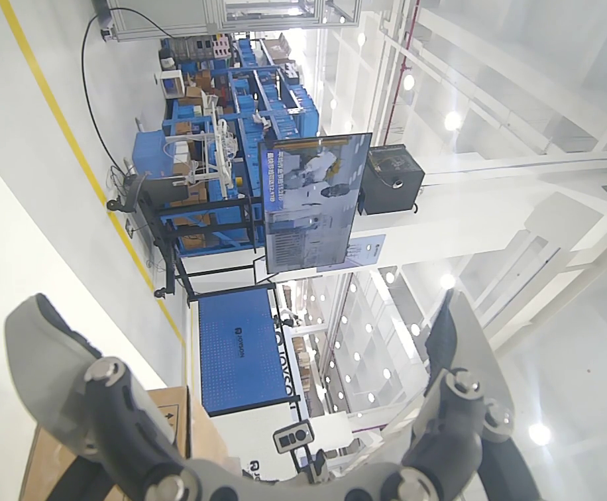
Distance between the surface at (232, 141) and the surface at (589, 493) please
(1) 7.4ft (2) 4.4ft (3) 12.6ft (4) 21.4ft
(4) 21.4ft

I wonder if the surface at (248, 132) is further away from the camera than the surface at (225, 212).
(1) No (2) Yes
(2) Yes

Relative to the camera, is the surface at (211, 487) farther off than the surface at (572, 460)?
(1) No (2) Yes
(1) No

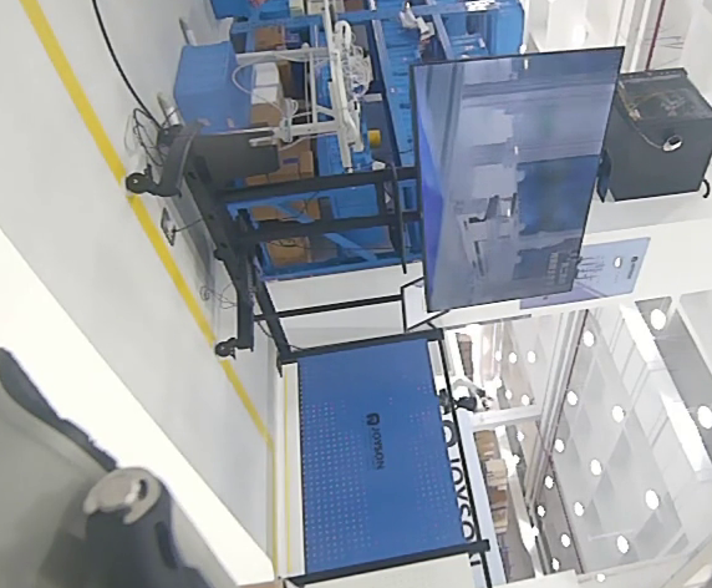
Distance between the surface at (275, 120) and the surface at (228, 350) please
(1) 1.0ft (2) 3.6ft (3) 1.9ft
(2) 3.6ft

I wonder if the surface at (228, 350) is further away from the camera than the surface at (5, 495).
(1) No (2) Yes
(2) Yes

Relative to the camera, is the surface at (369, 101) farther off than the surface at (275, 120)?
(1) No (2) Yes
(2) Yes

